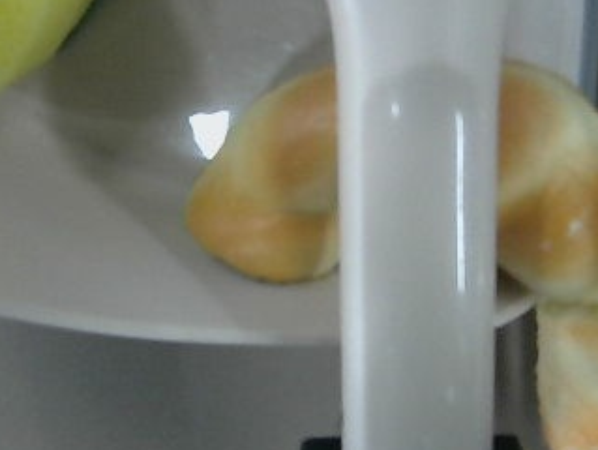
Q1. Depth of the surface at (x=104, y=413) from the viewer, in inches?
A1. I'd estimate 8.7 inches.

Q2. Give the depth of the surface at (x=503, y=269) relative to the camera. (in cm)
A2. The camera is 16.7 centimetres from the surface at (x=503, y=269).

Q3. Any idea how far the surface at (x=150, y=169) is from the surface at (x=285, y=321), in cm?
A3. Close to 4.5 centimetres.

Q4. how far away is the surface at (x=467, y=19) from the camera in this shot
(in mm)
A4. About 113 millimetres from the camera.

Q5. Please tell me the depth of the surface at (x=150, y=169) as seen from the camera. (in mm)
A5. That's 194 millimetres.

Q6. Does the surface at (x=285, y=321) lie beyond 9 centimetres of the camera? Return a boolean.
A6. True

